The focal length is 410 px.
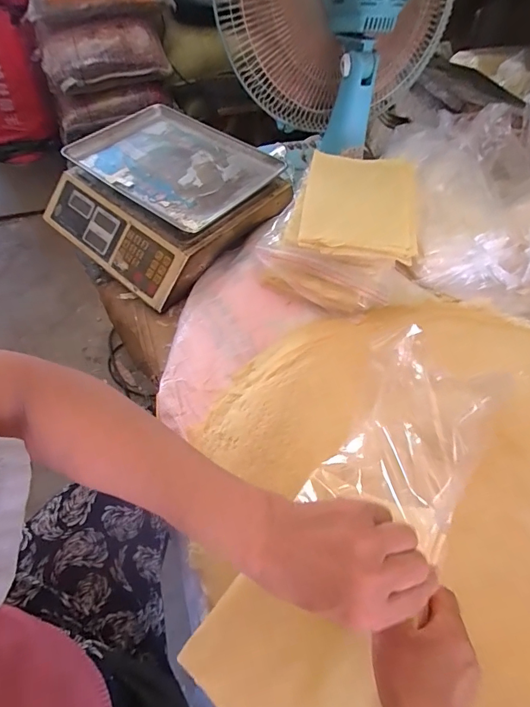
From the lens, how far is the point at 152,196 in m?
0.659

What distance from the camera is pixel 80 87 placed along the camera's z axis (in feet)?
4.448

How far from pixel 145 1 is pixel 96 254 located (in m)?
1.136

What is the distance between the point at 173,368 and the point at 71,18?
4.563 feet

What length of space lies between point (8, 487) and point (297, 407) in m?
0.307

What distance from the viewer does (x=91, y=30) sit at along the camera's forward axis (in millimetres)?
1306

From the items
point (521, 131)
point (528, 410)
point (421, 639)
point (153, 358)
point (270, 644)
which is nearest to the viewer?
point (421, 639)

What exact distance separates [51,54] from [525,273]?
5.133 ft

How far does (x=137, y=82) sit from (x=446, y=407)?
4.964 feet

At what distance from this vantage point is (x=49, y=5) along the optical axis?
1.209 m

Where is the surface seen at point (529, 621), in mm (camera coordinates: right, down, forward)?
(239, 243, 383)

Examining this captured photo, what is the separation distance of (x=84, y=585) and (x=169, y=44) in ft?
5.736

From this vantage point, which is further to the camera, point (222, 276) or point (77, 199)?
point (77, 199)

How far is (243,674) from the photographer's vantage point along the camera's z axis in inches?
12.37

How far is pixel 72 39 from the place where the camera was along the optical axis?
4.174 feet

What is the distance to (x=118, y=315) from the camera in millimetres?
682

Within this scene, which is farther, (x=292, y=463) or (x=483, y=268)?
(x=483, y=268)

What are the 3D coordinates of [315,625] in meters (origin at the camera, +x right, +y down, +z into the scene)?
(0.039, 0.212, 0.323)

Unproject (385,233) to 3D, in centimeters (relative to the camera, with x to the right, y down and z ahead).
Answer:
(16.1, -16.1, 55.8)

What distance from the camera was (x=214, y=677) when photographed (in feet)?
1.030

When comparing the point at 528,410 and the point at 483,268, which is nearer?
the point at 528,410

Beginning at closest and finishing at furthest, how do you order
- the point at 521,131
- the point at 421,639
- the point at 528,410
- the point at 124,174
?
1. the point at 421,639
2. the point at 528,410
3. the point at 124,174
4. the point at 521,131

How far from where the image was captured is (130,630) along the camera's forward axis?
1.560 feet
